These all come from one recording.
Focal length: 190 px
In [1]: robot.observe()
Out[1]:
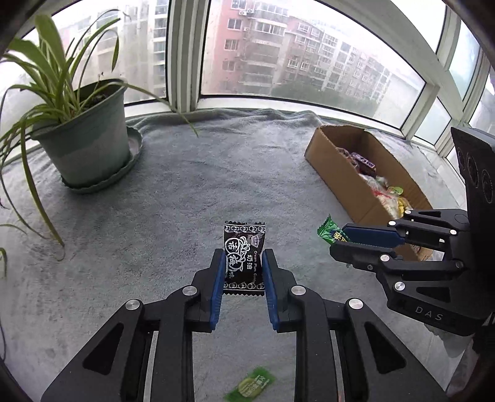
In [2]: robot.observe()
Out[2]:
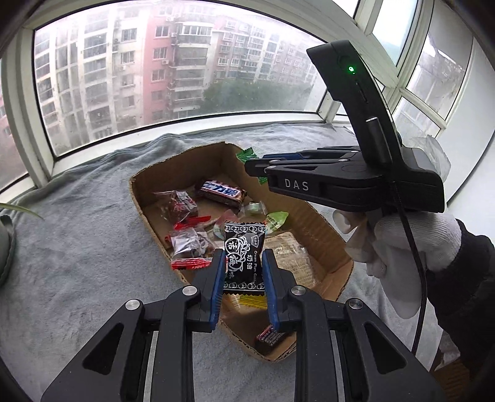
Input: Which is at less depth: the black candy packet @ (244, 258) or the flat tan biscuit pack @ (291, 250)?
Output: the black candy packet
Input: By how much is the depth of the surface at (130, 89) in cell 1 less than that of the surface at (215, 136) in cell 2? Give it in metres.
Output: 0.123 m
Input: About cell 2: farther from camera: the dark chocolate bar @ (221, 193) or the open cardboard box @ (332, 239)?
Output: the dark chocolate bar
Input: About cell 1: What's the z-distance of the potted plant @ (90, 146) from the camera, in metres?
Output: 0.159 m
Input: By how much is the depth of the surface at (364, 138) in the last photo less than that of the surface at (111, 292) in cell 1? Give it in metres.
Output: 0.059 m
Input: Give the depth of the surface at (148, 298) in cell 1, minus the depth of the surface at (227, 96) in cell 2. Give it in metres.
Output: -0.264 m
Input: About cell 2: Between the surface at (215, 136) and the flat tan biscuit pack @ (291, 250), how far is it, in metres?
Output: 0.312 m
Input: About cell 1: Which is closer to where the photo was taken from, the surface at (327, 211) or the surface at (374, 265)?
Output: the surface at (374, 265)
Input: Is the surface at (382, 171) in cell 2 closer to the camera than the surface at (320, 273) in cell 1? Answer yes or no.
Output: yes
